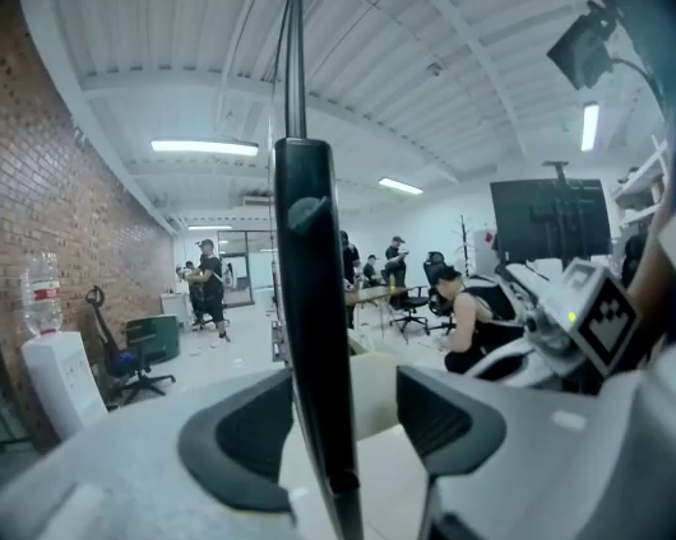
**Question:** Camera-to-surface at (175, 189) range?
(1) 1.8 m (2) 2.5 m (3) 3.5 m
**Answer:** (2)

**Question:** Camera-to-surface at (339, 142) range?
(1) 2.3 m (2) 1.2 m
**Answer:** (1)

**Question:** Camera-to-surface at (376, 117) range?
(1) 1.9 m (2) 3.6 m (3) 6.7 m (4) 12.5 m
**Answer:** (1)

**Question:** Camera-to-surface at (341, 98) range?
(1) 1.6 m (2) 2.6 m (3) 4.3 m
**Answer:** (1)

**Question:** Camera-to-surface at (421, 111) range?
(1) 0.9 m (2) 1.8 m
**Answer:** (2)

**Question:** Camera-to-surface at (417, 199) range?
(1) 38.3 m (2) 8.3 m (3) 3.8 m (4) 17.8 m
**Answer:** (3)

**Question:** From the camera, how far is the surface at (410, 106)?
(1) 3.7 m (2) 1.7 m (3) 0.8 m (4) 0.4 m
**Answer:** (2)

